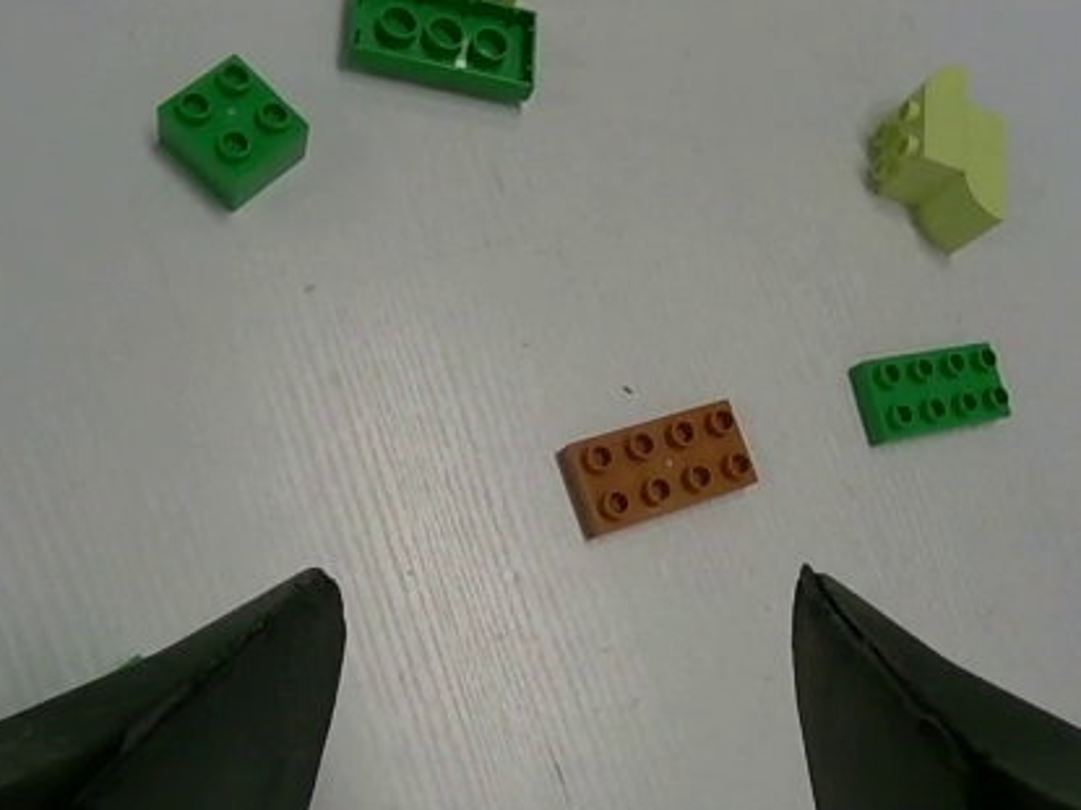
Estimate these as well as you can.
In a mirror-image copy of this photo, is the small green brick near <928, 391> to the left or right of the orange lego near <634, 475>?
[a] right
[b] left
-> [b] left
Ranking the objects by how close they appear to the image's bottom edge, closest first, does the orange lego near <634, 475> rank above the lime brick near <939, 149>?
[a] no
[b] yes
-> [b] yes
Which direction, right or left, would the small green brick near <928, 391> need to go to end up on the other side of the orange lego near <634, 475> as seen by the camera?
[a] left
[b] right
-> [a] left
